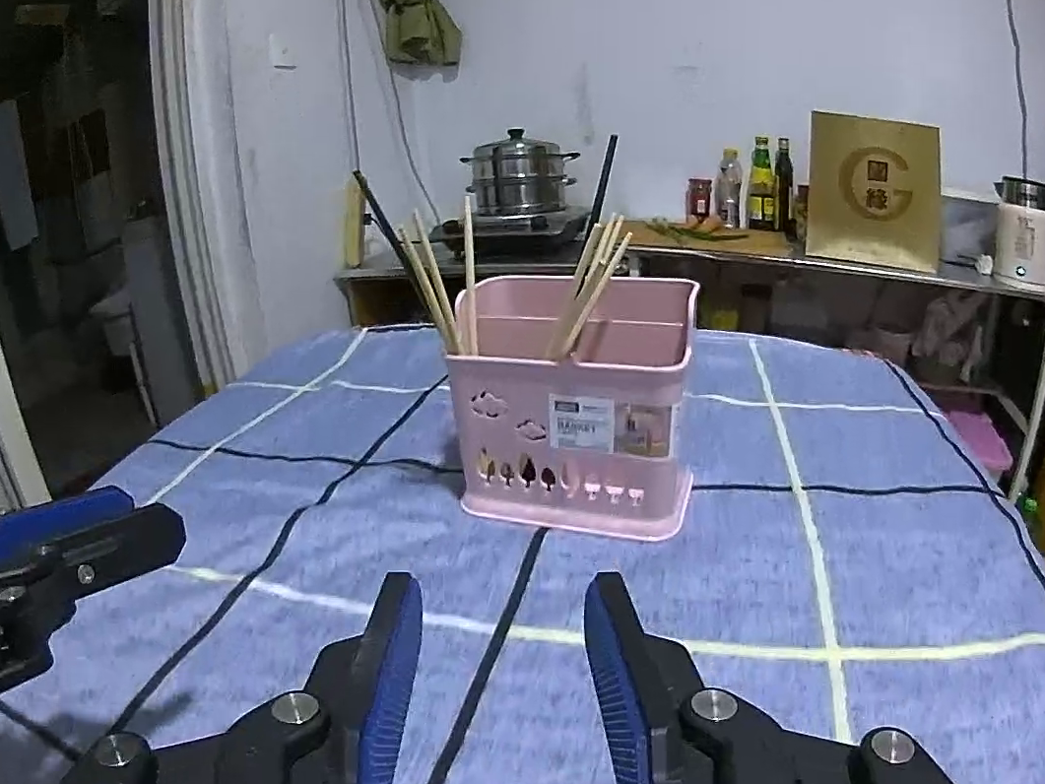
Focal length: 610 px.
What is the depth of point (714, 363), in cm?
60.2
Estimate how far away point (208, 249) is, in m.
1.205
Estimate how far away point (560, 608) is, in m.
0.310
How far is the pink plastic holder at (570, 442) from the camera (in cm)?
37.0
